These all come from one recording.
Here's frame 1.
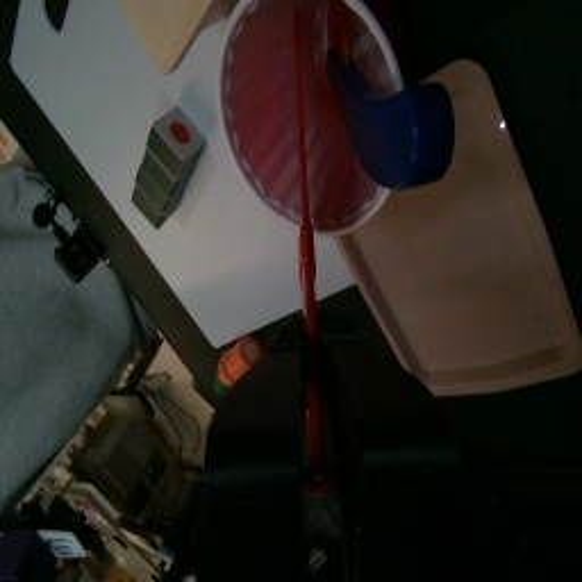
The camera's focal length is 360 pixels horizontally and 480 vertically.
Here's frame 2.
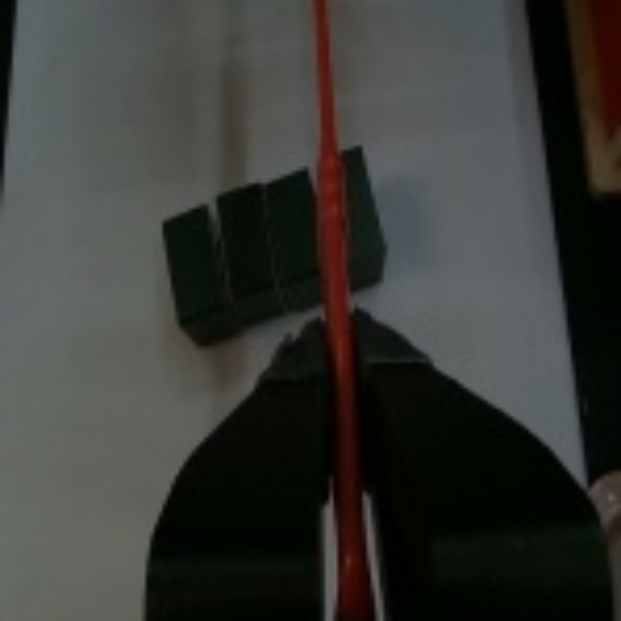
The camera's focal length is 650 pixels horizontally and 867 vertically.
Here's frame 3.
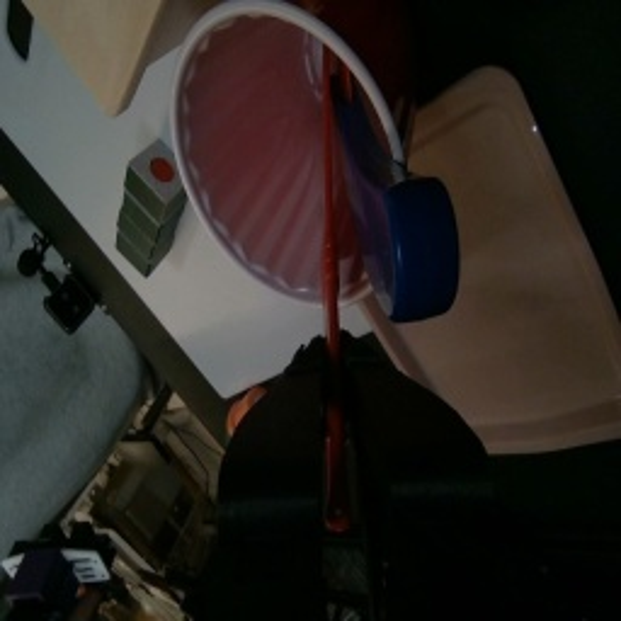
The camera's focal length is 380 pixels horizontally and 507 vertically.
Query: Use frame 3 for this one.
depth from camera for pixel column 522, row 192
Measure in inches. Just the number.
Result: 8.5
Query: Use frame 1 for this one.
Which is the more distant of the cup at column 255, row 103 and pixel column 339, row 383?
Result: cup at column 255, row 103
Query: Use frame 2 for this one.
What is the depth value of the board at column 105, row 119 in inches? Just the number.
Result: 13.2
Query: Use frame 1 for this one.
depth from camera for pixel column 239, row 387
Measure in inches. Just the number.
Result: 3.5
